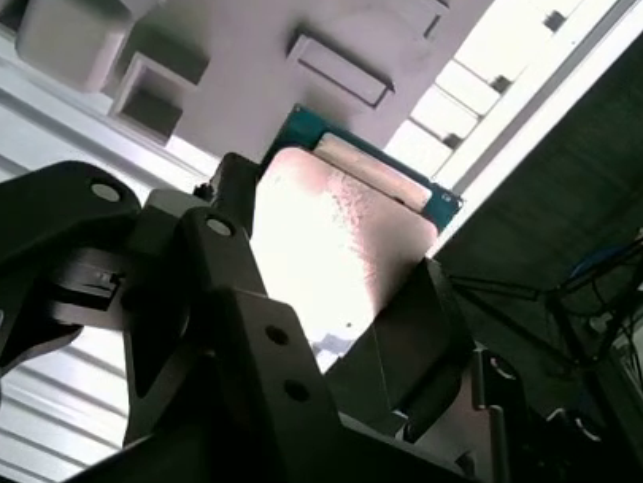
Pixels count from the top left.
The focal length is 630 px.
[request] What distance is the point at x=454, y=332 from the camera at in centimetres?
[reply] 13.3 centimetres
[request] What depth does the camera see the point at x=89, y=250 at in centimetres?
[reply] 10.1 centimetres
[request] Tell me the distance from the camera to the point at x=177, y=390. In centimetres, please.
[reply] 9.2 centimetres
